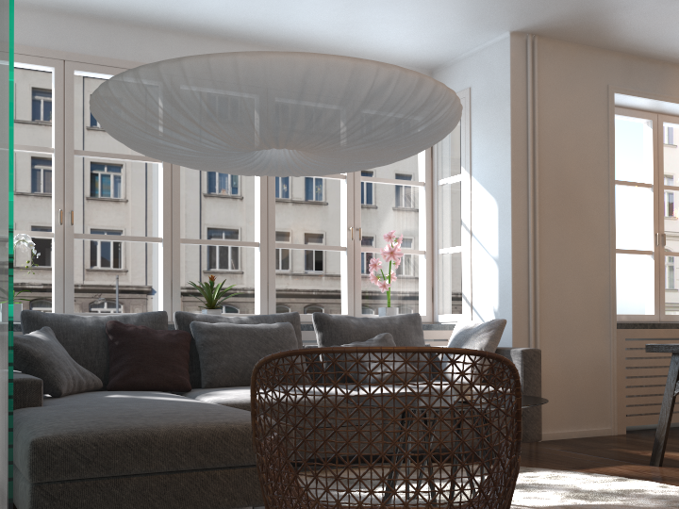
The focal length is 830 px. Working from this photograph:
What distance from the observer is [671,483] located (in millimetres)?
4057

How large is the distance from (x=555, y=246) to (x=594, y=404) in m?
1.17

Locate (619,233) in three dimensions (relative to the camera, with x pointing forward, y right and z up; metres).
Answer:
(22.69, 7.55, 0.56)

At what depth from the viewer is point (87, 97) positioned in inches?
2307

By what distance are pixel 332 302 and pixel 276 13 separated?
163ft

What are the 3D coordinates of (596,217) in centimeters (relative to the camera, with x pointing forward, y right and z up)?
(605, 185, 26)

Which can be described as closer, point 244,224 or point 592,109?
point 592,109

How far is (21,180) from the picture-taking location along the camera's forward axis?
57.8 metres

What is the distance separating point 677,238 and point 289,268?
2410 centimetres

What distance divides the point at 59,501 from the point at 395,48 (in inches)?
169

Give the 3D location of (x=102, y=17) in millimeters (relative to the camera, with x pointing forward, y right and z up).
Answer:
(5480, -1524, 1517)

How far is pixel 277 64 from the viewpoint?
106 inches

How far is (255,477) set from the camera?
306 cm

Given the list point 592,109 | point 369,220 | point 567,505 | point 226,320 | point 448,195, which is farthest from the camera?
point 369,220

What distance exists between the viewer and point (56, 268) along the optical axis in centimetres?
520

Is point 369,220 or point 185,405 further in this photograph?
point 369,220

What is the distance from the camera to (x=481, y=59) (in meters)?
6.08

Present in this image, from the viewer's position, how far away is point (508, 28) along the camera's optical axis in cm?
575

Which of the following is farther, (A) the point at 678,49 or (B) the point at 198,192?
(B) the point at 198,192

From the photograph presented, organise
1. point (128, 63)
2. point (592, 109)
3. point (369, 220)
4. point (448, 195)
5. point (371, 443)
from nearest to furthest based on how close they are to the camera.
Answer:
point (371, 443), point (128, 63), point (592, 109), point (448, 195), point (369, 220)

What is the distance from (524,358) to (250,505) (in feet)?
7.83

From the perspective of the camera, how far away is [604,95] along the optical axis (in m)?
6.17

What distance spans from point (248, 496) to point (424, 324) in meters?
3.18
